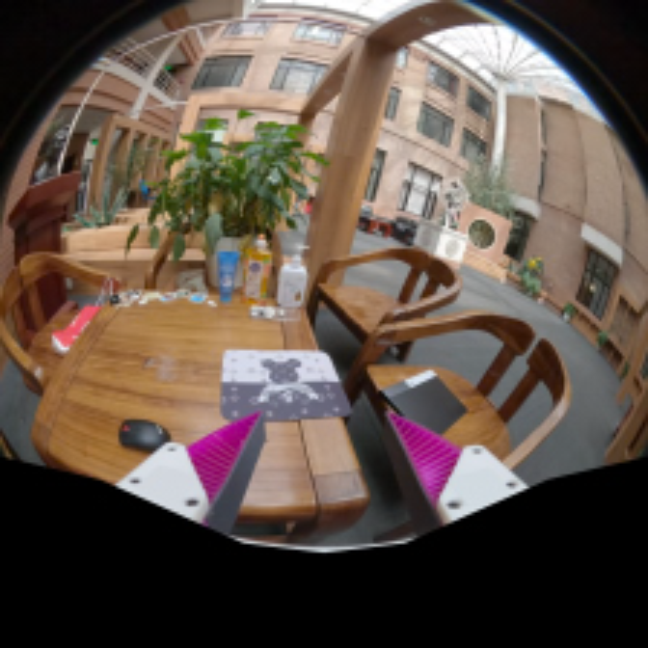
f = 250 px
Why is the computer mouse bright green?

It's black, not green.

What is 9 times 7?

63

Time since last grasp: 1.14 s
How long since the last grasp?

The last grasp was 1.14 seconds ago.

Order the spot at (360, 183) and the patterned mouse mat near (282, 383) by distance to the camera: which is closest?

The patterned mouse mat near (282, 383)

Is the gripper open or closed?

It's open.

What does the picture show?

A wooden table with a mouse, a patterned mat and some bottles on it, with chairs around it, in a large atrium with plants.

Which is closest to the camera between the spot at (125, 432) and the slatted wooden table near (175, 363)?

The spot at (125, 432)

